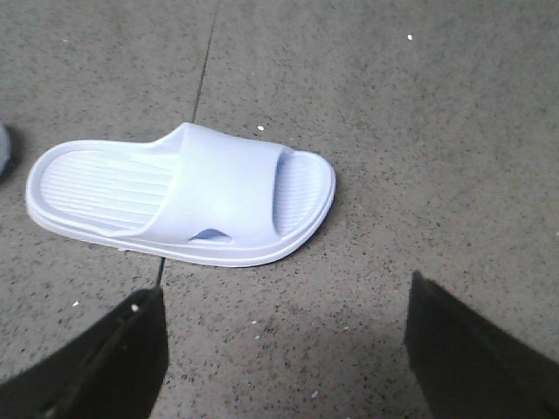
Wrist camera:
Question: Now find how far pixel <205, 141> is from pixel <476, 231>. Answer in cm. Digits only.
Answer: 22.8

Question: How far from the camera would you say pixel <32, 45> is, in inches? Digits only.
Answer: 18.3

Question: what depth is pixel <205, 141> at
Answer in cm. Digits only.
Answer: 32.5

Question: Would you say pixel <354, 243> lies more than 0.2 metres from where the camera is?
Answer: Yes

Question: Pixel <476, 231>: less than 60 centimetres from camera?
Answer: Yes

